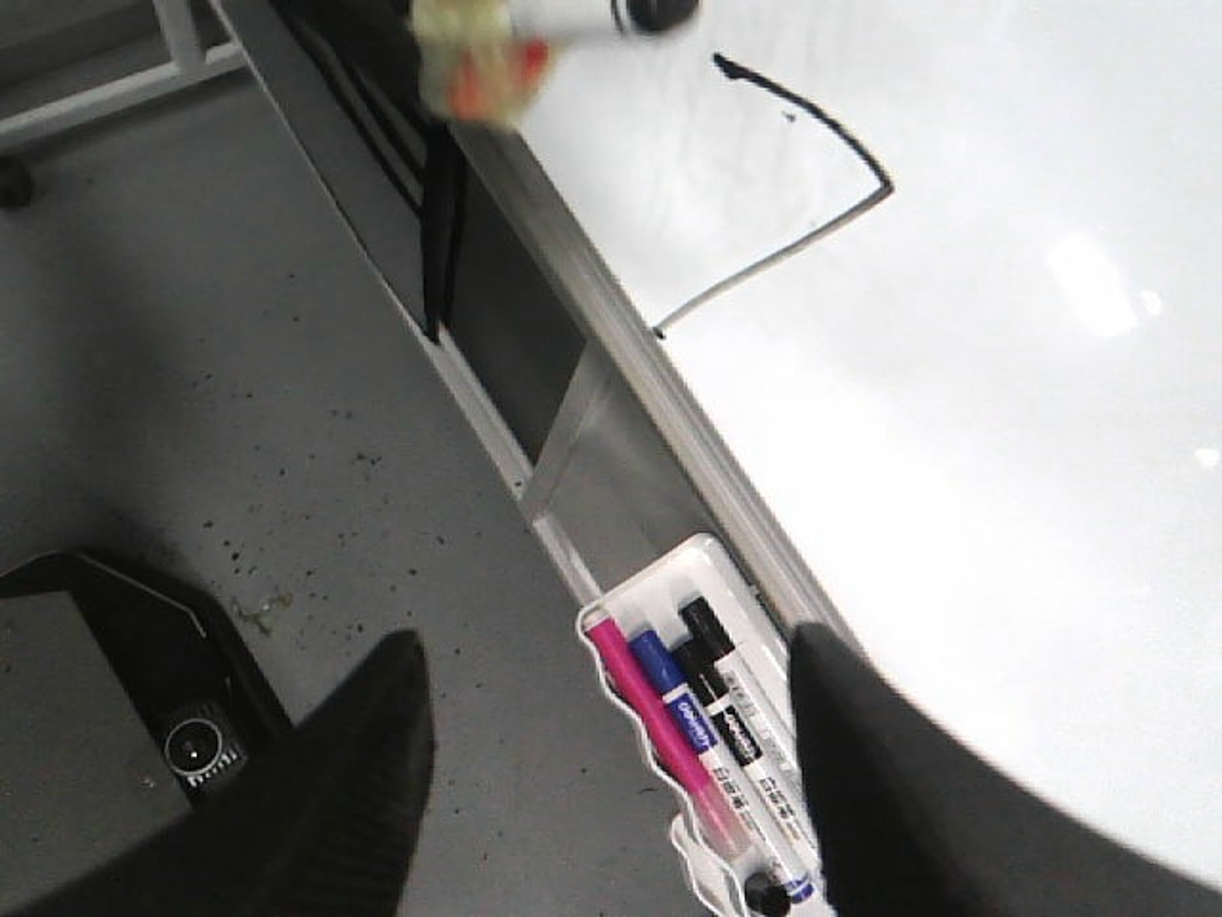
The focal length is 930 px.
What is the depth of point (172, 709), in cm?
89.0
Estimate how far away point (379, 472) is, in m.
1.149
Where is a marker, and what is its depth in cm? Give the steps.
Pixel: (728, 839)
Edge pixels: (592, 614), (738, 856)
Span in the image = √((738 - 592)² + (856 - 614)²) = 283 px
True span ≈ 13.2 cm
Depth = focal length × true span / span in the image = 930 × 13.2 / 283 = 43.4 cm
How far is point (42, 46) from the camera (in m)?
1.145
